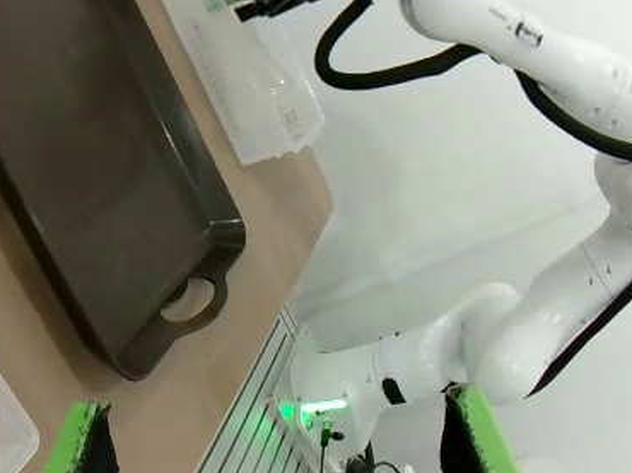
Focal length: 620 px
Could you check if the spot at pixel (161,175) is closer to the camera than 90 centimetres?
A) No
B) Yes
B) Yes
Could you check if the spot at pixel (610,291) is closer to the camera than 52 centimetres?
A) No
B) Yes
A) No
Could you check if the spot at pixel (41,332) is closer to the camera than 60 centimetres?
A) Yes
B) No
A) Yes
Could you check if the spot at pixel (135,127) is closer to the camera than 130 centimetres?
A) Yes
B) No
A) Yes
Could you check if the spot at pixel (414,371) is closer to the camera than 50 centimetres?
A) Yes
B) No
B) No
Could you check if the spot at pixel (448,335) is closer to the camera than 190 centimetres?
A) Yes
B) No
A) Yes
